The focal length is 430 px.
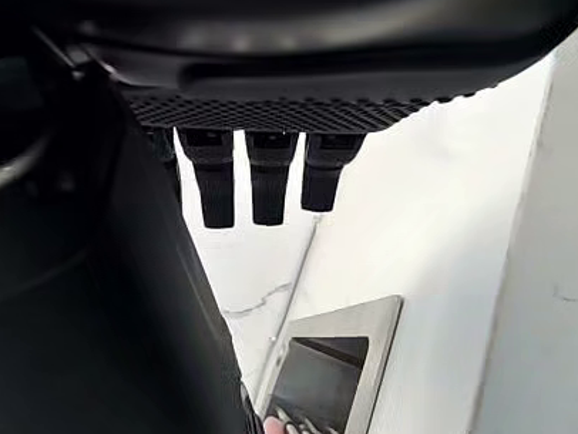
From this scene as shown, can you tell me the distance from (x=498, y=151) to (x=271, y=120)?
15.4cm

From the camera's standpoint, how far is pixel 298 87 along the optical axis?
6.4cm

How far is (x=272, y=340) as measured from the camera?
67.5 cm

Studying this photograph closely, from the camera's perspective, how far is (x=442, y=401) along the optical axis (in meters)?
0.17

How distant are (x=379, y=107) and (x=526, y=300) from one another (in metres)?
0.11

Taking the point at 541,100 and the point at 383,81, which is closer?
the point at 383,81

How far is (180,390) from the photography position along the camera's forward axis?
6.8 cm

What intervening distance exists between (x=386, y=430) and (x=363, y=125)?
0.527 feet

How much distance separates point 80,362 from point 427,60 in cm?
6.2

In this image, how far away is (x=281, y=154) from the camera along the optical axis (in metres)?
0.14

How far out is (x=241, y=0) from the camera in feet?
0.16

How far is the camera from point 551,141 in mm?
171

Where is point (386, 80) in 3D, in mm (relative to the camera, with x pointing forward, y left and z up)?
(62, -14, 20)

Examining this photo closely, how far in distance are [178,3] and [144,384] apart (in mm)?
52

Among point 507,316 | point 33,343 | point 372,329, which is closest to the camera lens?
point 33,343

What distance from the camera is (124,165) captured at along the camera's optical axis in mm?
58

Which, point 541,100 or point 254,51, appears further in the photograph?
point 541,100

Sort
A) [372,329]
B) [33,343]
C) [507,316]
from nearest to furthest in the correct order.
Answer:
[33,343] → [507,316] → [372,329]

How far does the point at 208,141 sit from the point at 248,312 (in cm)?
58.5

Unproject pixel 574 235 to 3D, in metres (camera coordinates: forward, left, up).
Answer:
(0.161, -0.102, -0.006)

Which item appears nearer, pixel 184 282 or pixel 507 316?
pixel 184 282

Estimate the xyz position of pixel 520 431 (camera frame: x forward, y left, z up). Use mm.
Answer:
(145, -73, -68)

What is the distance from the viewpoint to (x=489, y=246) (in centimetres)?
17.9
